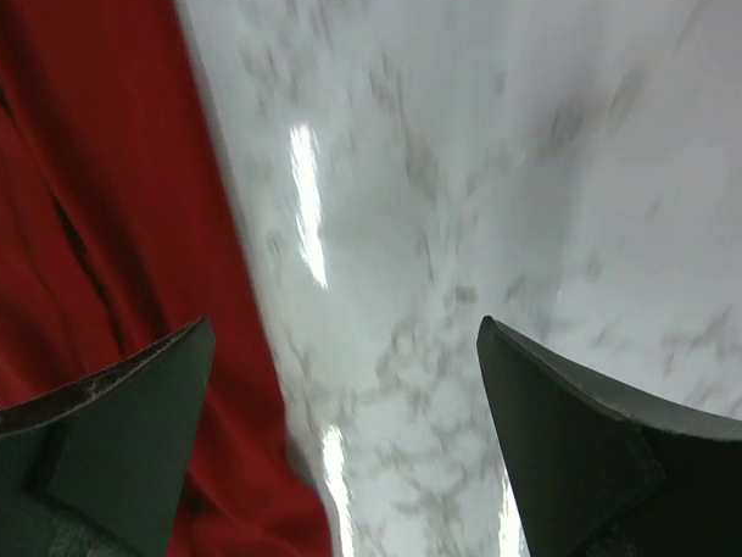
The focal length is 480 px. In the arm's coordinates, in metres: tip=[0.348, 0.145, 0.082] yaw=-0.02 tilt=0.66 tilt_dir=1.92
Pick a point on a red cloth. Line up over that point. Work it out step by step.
Red cloth: at (99, 234)
Where the gripper would land: (379, 283)
Gap right in the image ≈ -0.128 m
Gap up in the image ≈ 0.016 m
Image right, in the arm's axes = (cos(yaw), sin(yaw)) = (cos(-0.02), sin(-0.02)) = (1.000, -0.020)
Image up, in the arm's axes = (-sin(yaw), cos(yaw)) = (0.020, 1.000)
Move = gap right × image right + gap up × image up = -0.128 × (1.000, -0.020) + 0.016 × (0.020, 1.000) = (-0.128, 0.019) m
Goal = tip + move = (0.348, 0.145) + (-0.128, 0.019) = (0.220, 0.164) m
Length of the move = √((-0.128)² + 0.019²) = 0.129 m
Lined up before moving (within 0.02 m)? 0.129 ≥ 0.02, so no
